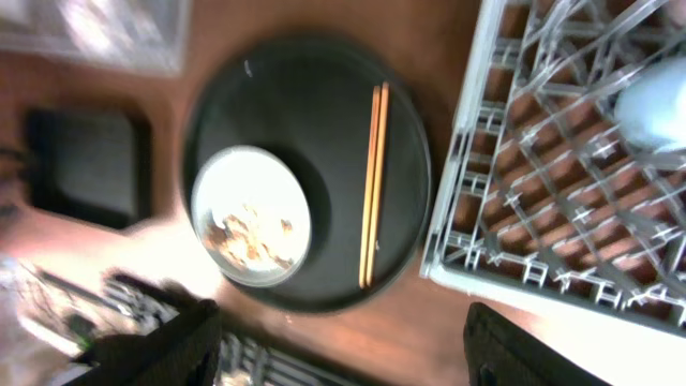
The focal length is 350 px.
**In terms of distance to the camera, which is greater: the rack @ [536, 295] or the point at [138, 129]?**
That would be the point at [138, 129].

**From this vantage point, how far off is the point at [38, 290]?**
Approximately 70.8 cm.

**Would you say the point at [475, 190] sits under 90 cm away from the camera?**
Yes.

**Who is nearer to the camera, the point at [651, 264] or the point at [286, 247]?**
The point at [651, 264] is closer to the camera.

**How far are the rack @ [536, 295] and the point at [475, 190] from each other?**
roughly 12.3 cm

**Compute the depth of the point at [601, 17] in camera coordinates.**
32.0 cm from the camera.

**How far back from the lens is the point at [564, 249]?**
Depth: 35.8 cm.

